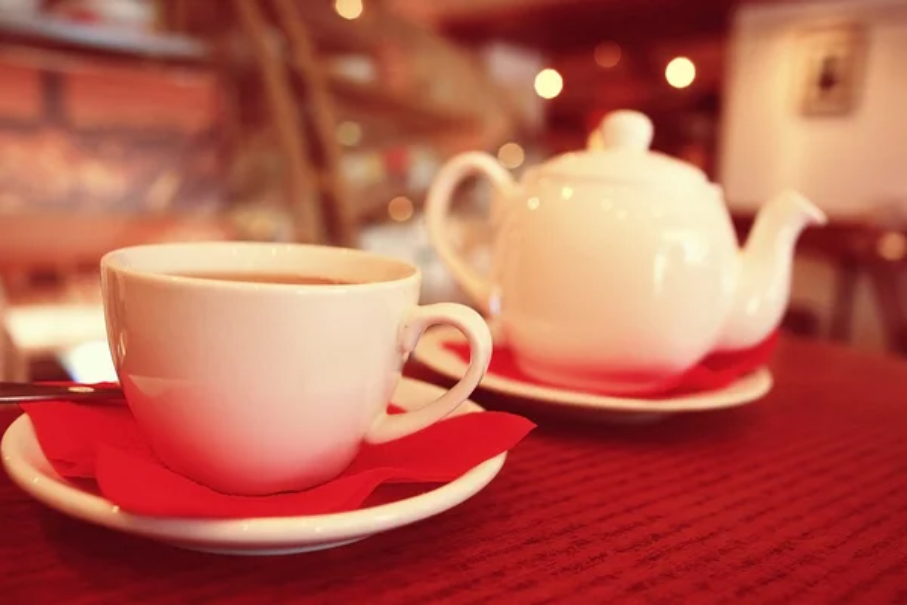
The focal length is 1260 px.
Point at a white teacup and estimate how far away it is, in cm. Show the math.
Location: (271, 357)
Edge pixels: (111, 348), (486, 366)
Apparent size = √((486 - 111)² + (366 - 348)²) = 375 px
Actual size ≈ 12.6 cm
Depth = focal length · actual size / apparent size = 1260 · 12.6 / 375 = 42.3 cm
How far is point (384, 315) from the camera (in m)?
0.436
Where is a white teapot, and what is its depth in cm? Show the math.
Location: (620, 262)
Edge pixels: (430, 235), (789, 280)
Apparent size = √((789 - 430)² + (280 - 235)²) = 362 px
Actual size ≈ 16.0 cm
Depth = focal length · actual size / apparent size = 1260 · 16.0 / 362 = 55.7 cm
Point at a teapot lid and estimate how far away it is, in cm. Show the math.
Location: (625, 156)
Edge pixels: (549, 161), (705, 174)
Apparent size = √((705 - 549)² + (174 - 161)²) = 157 px
Actual size ≈ 7.1 cm
Depth = focal length · actual size / apparent size = 1260 · 7.1 / 157 = 57.0 cm
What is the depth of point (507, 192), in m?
0.598
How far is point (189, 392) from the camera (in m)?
0.421
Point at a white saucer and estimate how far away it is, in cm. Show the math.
Location: (582, 400)
Edge pixels: (413, 357), (761, 397)
Apparent size = √((761 - 413)² + (397 - 357)²) = 350 px
Actual size ≈ 15.2 cm
Depth = focal length · actual size / apparent size = 1260 · 15.2 / 350 = 54.7 cm
